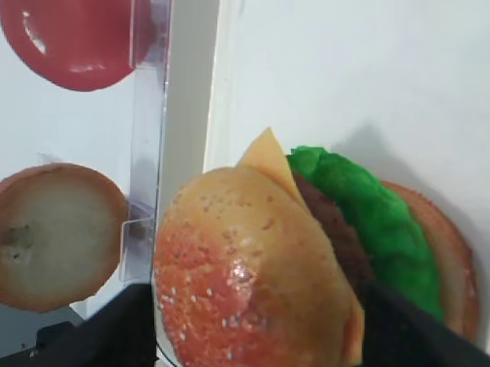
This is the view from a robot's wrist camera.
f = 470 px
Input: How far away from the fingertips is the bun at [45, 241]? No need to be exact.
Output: Around 8 inches, I'd say.
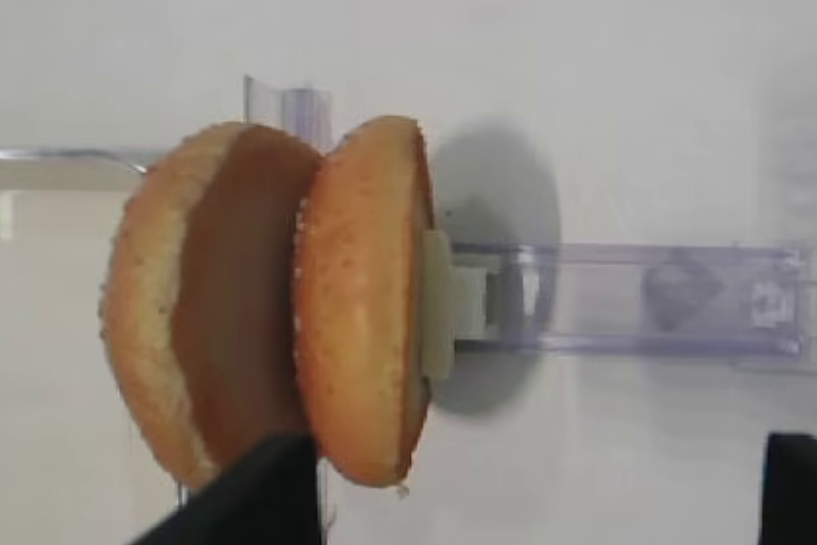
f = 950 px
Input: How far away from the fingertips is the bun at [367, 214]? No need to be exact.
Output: Around 4 inches, I'd say.
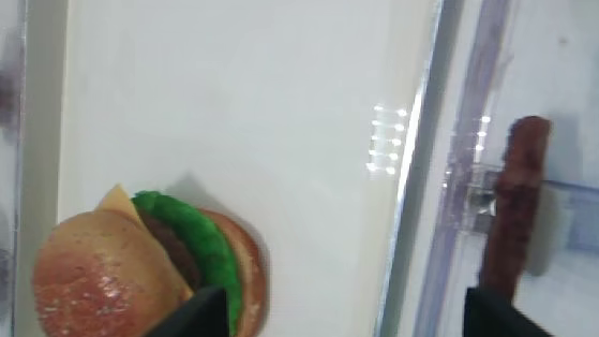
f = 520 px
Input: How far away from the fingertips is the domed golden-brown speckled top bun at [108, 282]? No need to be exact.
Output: Around 7 inches, I'd say.
